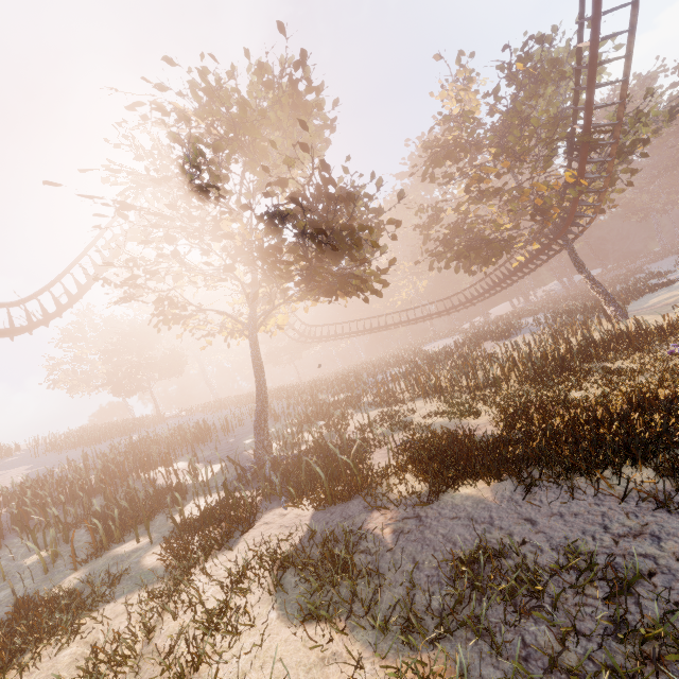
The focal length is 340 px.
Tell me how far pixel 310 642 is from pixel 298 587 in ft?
4.08

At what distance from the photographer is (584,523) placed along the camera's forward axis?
5062 millimetres

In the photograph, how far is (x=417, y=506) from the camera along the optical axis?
7125 mm

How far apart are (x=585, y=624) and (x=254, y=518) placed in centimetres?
731

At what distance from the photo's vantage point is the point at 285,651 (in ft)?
14.7

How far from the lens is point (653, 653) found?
2854 millimetres

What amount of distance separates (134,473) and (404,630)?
55.8 feet

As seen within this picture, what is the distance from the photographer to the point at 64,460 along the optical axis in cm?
2475

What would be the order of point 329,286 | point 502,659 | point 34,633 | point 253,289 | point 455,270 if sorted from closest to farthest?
point 502,659
point 34,633
point 253,289
point 329,286
point 455,270

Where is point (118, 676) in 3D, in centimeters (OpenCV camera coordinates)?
(-322, 491, 495)

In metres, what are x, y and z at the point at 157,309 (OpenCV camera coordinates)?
(-7.46, -1.24, 13.91)

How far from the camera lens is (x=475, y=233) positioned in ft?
77.1

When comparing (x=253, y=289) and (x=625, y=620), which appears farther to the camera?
(x=253, y=289)

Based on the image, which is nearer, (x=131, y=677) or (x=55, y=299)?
(x=131, y=677)

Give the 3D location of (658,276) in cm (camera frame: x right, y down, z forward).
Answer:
(3612, -715, 3847)

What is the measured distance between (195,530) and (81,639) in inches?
128

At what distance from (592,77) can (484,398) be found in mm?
15920

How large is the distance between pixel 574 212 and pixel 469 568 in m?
23.4

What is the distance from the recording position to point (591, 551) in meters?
4.50

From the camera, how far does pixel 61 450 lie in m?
28.4

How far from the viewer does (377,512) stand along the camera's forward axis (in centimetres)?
738

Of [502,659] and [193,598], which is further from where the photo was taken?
[193,598]

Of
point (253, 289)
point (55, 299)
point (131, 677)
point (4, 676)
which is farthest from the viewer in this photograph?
point (55, 299)
